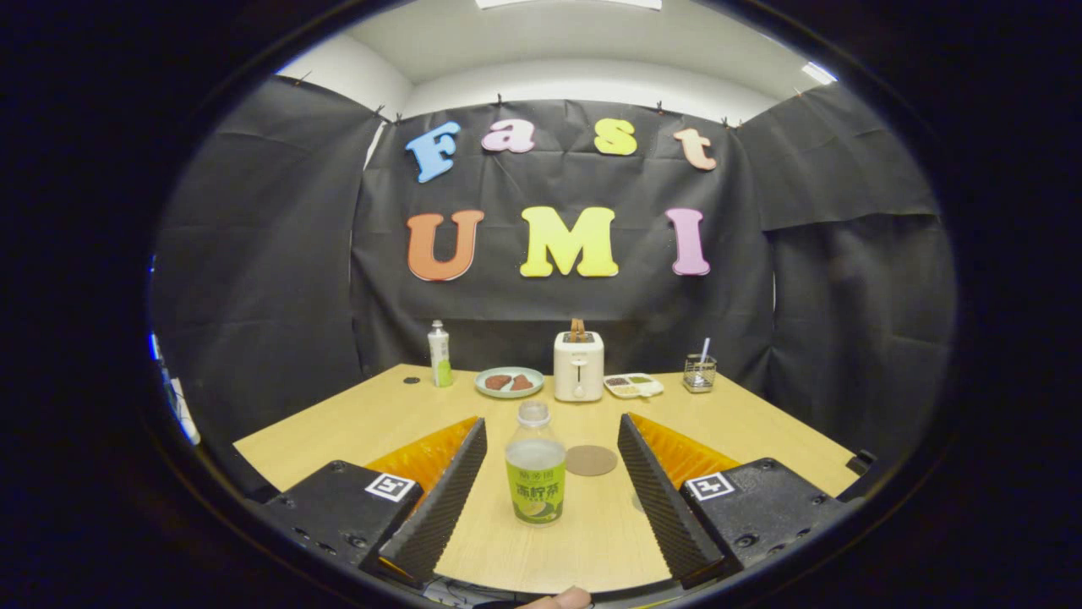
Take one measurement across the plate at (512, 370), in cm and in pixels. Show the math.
True span ≈ 19.7 cm
Edges: (475, 382), (543, 382)
Apparent span = 543 - 475 = 68 px
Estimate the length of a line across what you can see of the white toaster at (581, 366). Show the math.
True span ≈ 12.0 cm
Edges: (554, 366), (603, 366)
Apparent span = 603 - 554 = 49 px
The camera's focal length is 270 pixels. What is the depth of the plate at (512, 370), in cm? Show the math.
Depth = focal length × true span / apparent span = 270 × 19.7 / 68 = 78.2 cm
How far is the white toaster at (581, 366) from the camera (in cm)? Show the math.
Depth = focal length × true span / apparent span = 270 × 12.0 / 49 = 66.1 cm
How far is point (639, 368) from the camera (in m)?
0.916
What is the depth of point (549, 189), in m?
0.944
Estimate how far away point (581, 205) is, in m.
0.940
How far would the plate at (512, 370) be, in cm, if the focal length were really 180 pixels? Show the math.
Depth = focal length × true span / apparent span = 180 × 19.7 / 68 = 52.1 cm
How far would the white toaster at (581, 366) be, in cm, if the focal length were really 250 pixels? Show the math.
Depth = focal length × true span / apparent span = 250 × 12.0 / 49 = 61.2 cm
